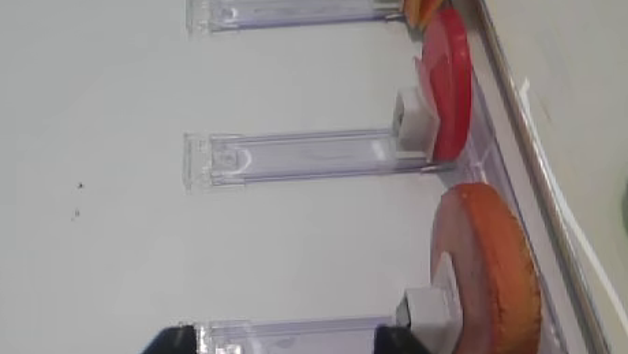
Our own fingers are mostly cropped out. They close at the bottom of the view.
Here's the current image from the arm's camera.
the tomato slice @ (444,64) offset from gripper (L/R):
right: 86 mm
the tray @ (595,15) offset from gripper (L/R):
right: 218 mm
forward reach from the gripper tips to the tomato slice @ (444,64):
244 mm
